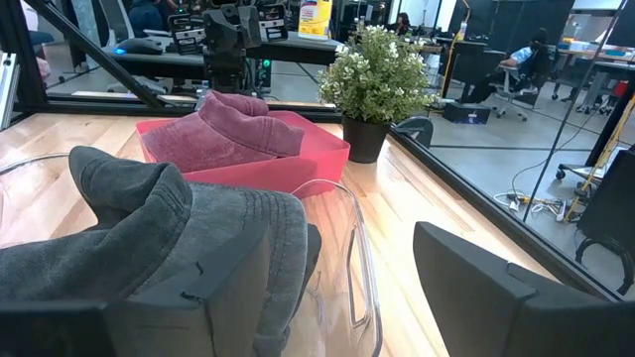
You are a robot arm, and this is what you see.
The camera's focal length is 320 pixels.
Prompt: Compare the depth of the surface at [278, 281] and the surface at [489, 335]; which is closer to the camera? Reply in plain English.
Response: I'd say the surface at [489, 335].

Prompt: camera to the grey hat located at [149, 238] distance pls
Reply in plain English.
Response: 7 inches or so.

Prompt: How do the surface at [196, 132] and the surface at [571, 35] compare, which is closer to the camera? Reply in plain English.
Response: the surface at [196, 132]

